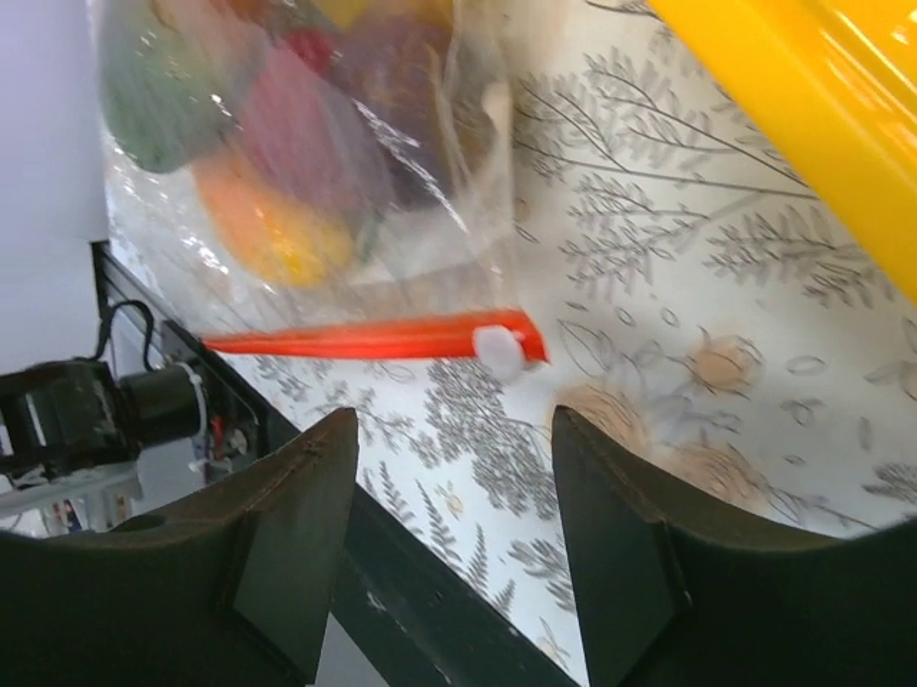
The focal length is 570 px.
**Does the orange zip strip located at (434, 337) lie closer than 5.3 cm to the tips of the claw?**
Yep.

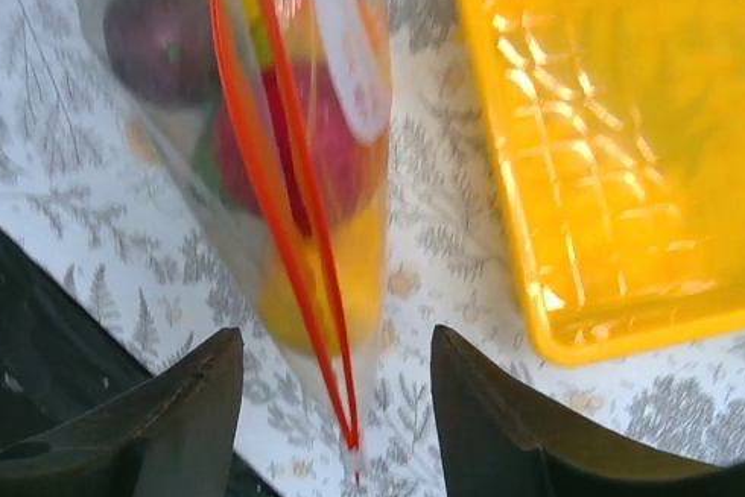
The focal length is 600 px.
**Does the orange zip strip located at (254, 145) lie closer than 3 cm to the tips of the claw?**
Nope.

